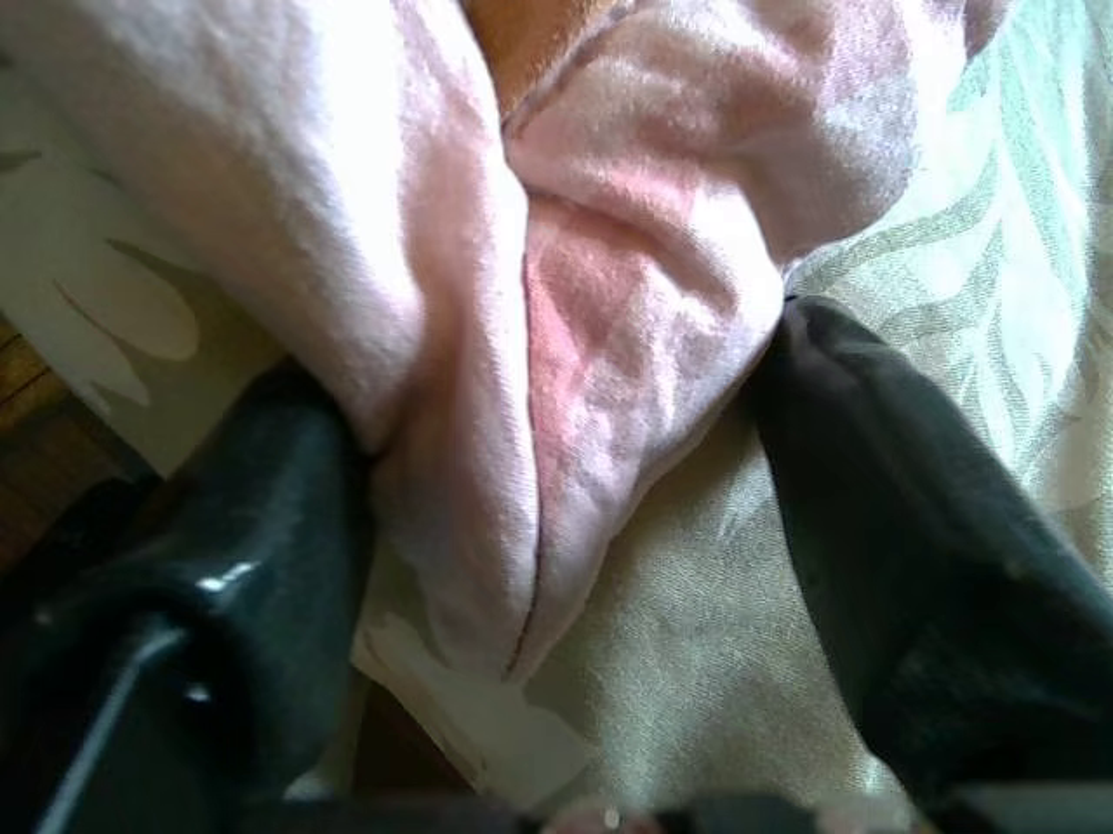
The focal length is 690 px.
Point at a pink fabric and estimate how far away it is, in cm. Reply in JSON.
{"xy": [524, 357], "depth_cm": 7.0}
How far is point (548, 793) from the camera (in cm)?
10.9
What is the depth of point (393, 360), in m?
0.067
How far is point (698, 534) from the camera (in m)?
0.099
